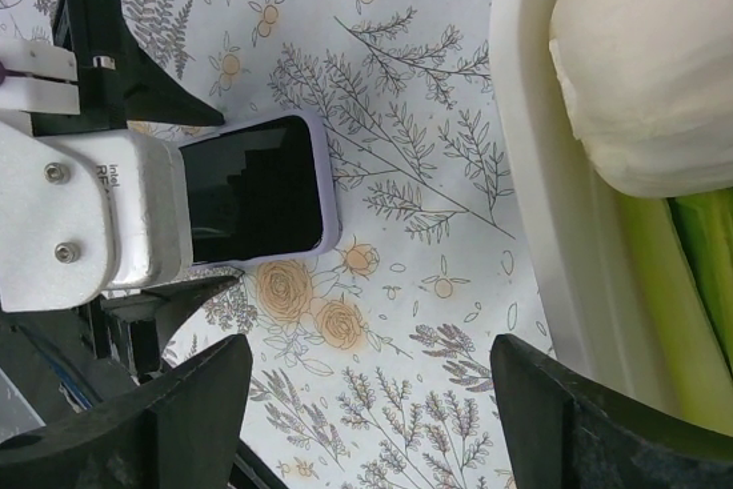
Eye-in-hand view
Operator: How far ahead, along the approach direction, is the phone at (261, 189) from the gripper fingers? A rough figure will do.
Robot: 0.14 m or so.
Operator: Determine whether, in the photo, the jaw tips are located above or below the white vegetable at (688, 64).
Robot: The jaw tips appear below the white vegetable at (688, 64) in the photo.
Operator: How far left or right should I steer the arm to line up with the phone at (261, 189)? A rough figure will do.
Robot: Approximately 0.06 m left.
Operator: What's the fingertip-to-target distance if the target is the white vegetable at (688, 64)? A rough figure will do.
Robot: Looks like 0.10 m.
